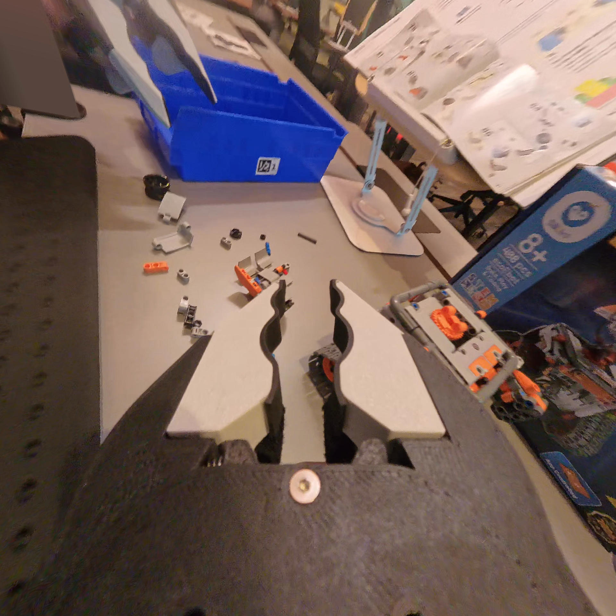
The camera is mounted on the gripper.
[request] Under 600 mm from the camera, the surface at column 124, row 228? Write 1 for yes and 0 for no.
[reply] 1
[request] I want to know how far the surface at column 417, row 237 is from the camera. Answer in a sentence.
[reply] From the viewpoint of this photo, the surface at column 417, row 237 is 534 mm away.
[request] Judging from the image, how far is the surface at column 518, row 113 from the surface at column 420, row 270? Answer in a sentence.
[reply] The direct distance between the surface at column 518, row 113 and the surface at column 420, row 270 works out to 231 mm.
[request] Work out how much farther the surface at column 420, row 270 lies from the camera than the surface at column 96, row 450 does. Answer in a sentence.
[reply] The difference in camera distance, the surface at column 420, row 270 minus the surface at column 96, row 450, is 292 mm.
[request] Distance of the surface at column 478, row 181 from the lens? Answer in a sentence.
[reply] The picture puts the surface at column 478, row 181 at a depth of 312 mm.
